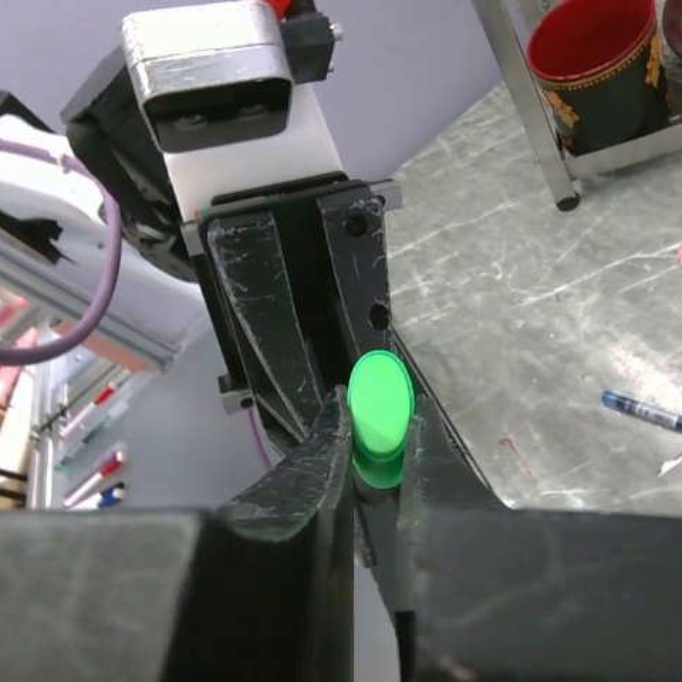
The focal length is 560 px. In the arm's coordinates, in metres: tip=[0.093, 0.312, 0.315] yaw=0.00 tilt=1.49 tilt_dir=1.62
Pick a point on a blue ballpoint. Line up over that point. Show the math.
Blue ballpoint: pixel (614, 401)
Spot straight below the gripper: (644, 593)
Offset right in the picture: about 0.010 m, ignoring height (the point only appears left of the landing spot because of the viewpoint)
Offset up in the picture: about 0.135 m
Picture right, in the arm's axes = (cos(yaw), sin(yaw)) = (cos(0.00), sin(0.00)) = (1.000, 0.000)
Picture up, in the arm's axes = (-sin(yaw), cos(yaw)) = (0.000, 1.000)
Move = offset right * picture right + offset up * picture up = 0.010 * (1.000, 0.000) + 0.135 * (0.000, 1.000) = (0.010, 0.135) m
Target = tip + move = (0.093, 0.312) + (0.010, 0.135) = (0.103, 0.447) m
Length of the move = sqrt(0.010^2 + 0.135^2) = 0.135 m
Lined up to begin with (within 0.02 m)? 0.135 >= 0.02, so no
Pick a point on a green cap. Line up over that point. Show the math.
Green cap: pixel (381, 390)
Spot straight below the gripper: (644, 593)
Offset right in the picture: about 0.011 m, ignoring height (the point only appears left of the landing spot because of the viewpoint)
Offset up in the picture: about -0.006 m, ignoring height (the point only appears above the landing spot because of the viewpoint)
Picture right, in the arm's axes = (cos(yaw), sin(yaw)) = (cos(0.00), sin(0.00)) = (1.000, 0.000)
Picture up, in the arm's axes = (-sin(yaw), cos(yaw)) = (0.000, 1.000)
Move = offset right * picture right + offset up * picture up = 0.011 * (1.000, 0.000) + (-0.006) * (0.000, 1.000) = (0.011, -0.006) m
Target = tip + move = (0.093, 0.312) + (0.011, -0.006) = (0.104, 0.306) m
Length of the move = sqrt(0.011^2 + (-0.006)^2) = 0.013 m
Lined up to begin with (within 0.02 m)? 0.013 < 0.02, so yes
